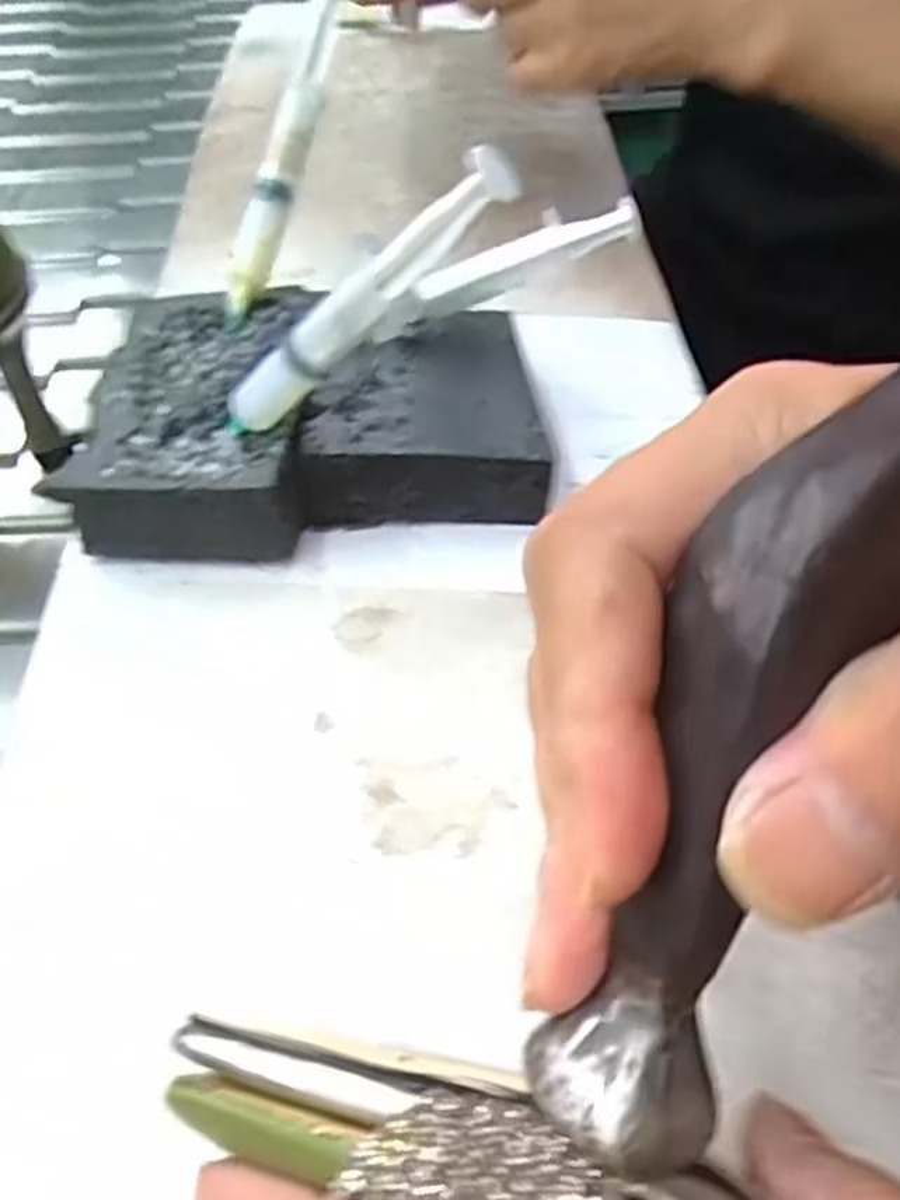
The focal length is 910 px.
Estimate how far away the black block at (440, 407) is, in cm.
34.8
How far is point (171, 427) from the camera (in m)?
0.332
